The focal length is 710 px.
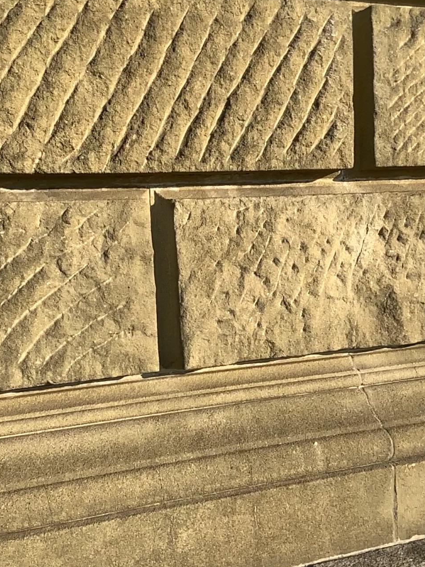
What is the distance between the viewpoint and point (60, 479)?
1.67 metres

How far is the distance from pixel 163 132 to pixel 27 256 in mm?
453

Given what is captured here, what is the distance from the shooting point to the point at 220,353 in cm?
186

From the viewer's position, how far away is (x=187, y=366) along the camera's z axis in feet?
6.13

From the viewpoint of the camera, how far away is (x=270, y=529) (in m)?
1.82

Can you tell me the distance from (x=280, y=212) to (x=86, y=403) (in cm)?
71

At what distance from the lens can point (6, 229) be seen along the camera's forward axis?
64.5 inches

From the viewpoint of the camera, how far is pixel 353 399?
2023mm

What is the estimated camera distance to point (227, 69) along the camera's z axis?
1810 mm

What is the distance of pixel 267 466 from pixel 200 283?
0.50m

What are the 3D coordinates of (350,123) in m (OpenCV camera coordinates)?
(0.38, -0.44, 1.96)

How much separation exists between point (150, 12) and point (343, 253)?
816mm

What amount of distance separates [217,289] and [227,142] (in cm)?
38

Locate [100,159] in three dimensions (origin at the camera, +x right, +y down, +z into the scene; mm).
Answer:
(-271, -299, 1707)

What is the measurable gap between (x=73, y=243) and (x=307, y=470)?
84 centimetres

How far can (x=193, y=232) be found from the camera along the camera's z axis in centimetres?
181

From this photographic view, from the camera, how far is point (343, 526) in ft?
6.24

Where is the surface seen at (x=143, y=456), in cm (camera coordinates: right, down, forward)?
(-17, 43, 176)
